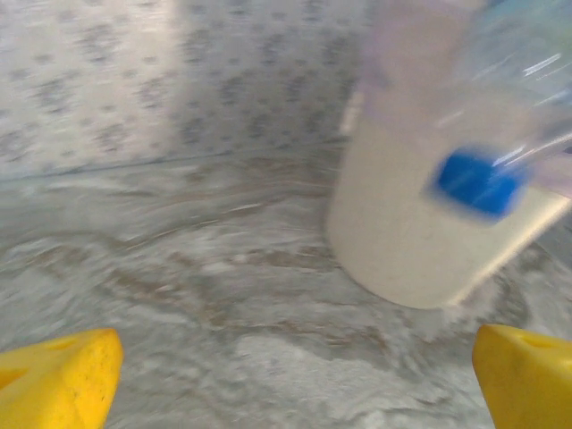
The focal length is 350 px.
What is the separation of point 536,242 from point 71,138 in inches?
29.18

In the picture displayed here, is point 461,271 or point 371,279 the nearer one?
point 461,271

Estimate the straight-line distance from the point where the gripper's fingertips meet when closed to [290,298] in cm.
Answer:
31.9

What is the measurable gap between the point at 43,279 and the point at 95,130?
0.711 ft

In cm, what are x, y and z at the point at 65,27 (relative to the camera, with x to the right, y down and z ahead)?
(-24.8, -20.7, 38.3)

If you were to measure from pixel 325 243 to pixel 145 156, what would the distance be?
1.003 feet

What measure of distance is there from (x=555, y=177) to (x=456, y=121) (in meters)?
0.09

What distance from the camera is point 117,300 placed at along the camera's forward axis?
0.36 meters

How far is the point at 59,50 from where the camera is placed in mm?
395

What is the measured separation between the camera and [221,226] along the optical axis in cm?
46.4

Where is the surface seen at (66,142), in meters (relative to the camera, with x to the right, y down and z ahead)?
(-0.301, -0.097, 0.467)

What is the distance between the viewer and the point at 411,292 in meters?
0.41

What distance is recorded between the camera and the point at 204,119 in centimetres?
54.4

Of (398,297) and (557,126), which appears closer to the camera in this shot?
(557,126)

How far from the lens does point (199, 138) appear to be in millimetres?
565

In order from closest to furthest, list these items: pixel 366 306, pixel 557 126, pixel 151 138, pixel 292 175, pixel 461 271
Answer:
pixel 557 126 < pixel 461 271 < pixel 366 306 < pixel 151 138 < pixel 292 175

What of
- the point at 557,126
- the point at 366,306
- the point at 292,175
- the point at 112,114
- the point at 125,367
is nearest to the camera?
the point at 557,126

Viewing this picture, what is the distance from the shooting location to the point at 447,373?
1.243 ft

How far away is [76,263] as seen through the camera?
379 mm

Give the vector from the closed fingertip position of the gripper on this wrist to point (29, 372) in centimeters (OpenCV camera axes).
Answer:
(-5.2, -0.4, -2.5)

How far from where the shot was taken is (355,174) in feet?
1.27

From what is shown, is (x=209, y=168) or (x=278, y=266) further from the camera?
(x=209, y=168)

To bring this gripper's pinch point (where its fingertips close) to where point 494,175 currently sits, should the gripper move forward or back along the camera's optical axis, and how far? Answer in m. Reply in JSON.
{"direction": "forward", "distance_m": 0.155}

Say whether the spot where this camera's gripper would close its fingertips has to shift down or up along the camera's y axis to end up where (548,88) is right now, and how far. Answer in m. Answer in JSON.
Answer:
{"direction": "up", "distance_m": 0.116}

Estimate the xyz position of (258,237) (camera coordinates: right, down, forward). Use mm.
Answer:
(-42, 29, 464)

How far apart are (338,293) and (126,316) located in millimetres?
236

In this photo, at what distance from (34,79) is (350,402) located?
49.4 centimetres
